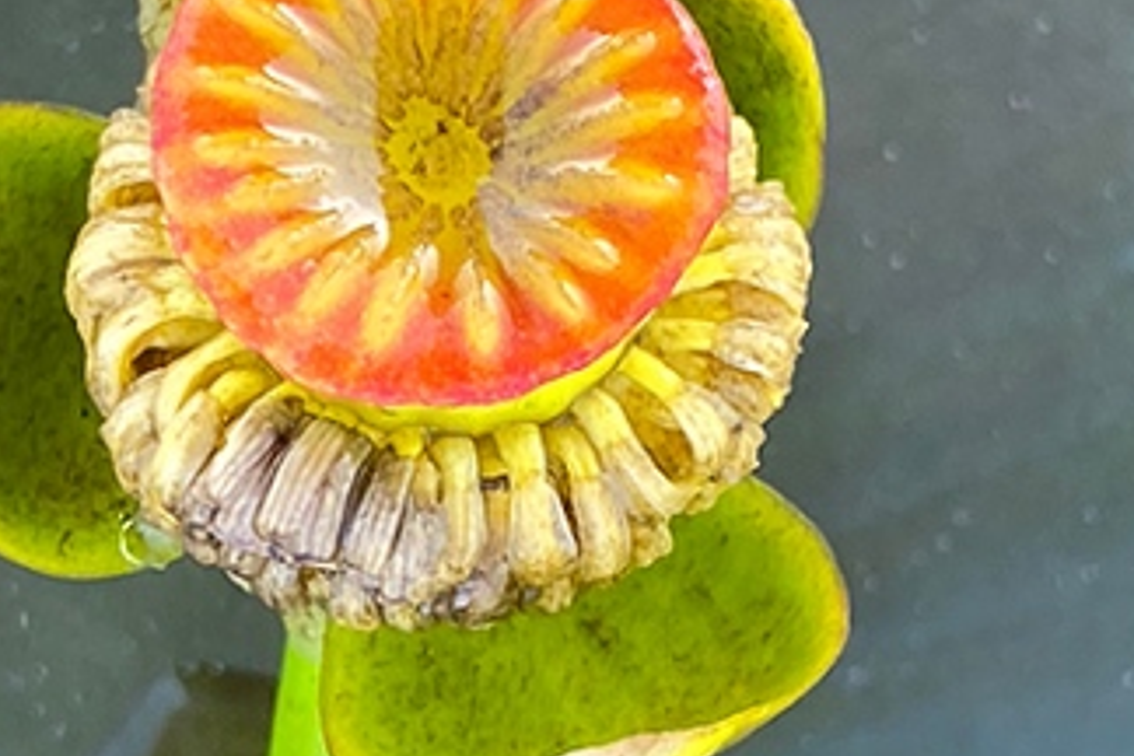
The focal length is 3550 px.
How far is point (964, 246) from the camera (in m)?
0.12
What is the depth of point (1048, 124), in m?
0.12
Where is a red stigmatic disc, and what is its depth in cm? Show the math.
Pixel: (432, 141)
Endpoints: (152, 78), (719, 204)
Size in pixels = √((719 - 152)² + (204 - 78)²) = 581 px
Actual size ≈ 1.5 cm
Depth = focal length · actual size / size in pixels = 3550 · 1.5 / 581 = 9.2 cm
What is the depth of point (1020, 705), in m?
0.13
